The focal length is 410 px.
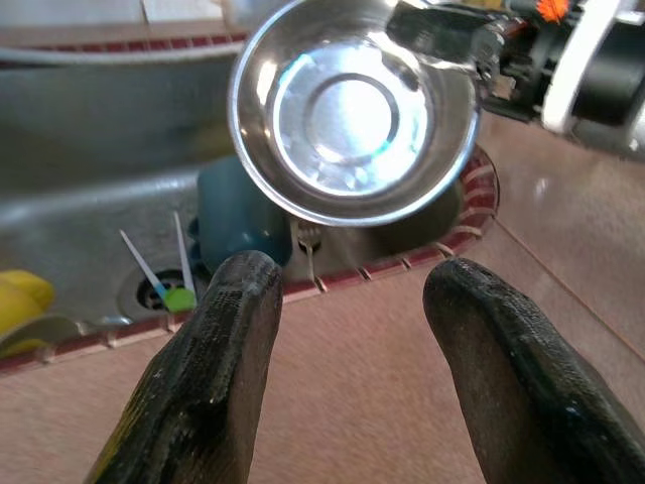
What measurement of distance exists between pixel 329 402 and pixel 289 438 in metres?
0.02

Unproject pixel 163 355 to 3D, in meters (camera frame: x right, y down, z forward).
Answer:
(-0.026, 0.018, 0.065)

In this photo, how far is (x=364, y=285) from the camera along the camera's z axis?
0.16 metres

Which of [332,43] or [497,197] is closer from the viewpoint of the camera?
[497,197]

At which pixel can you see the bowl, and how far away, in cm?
(353, 112), 26.2 cm

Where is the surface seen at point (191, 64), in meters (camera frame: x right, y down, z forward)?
(-0.129, -0.173, 0.388)

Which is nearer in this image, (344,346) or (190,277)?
(344,346)

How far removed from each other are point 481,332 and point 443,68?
188mm

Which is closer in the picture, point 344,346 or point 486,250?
point 344,346

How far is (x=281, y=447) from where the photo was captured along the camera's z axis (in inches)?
4.60

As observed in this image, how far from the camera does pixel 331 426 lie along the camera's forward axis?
122 millimetres

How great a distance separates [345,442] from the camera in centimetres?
11.9

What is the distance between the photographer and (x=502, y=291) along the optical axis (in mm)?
79

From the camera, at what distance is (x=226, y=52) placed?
15.23 inches

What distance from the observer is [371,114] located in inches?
10.31

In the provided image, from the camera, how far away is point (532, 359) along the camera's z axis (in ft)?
0.20

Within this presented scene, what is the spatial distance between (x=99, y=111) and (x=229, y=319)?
0.40 metres

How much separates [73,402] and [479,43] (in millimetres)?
221
